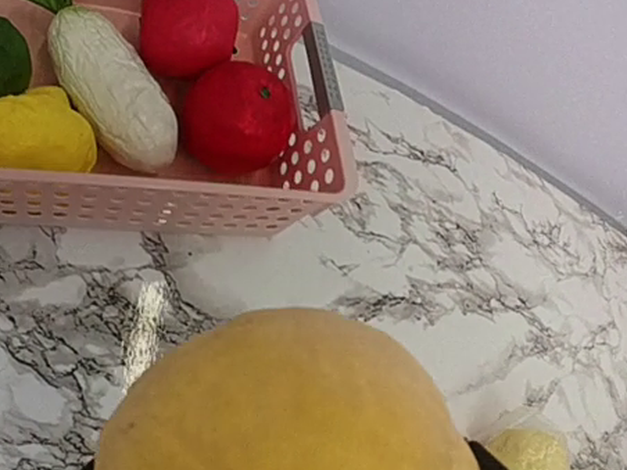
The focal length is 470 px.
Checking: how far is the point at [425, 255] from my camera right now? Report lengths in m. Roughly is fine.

About 0.41 m.

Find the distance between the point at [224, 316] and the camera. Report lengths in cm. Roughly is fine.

About 29 cm.

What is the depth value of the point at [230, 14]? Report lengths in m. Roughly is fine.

About 0.29 m.

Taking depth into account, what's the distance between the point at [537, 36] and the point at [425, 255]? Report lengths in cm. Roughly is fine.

About 26 cm.

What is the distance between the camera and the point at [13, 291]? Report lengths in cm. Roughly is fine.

About 23 cm.

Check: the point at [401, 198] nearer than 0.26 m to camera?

No.

